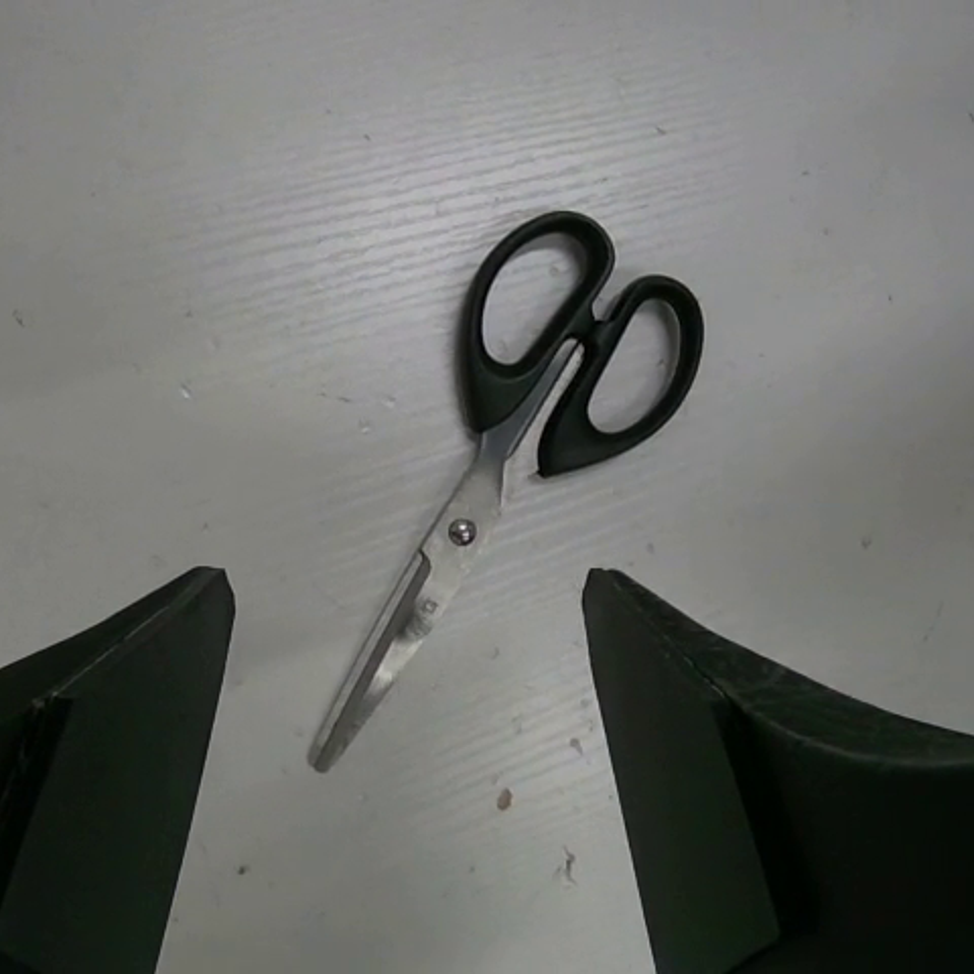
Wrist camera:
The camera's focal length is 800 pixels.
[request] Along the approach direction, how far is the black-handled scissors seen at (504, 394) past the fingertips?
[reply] 6.7 centimetres
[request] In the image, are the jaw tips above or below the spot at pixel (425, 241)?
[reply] below
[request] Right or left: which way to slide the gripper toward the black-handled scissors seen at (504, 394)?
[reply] right
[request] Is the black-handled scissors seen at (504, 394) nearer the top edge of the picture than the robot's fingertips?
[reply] yes
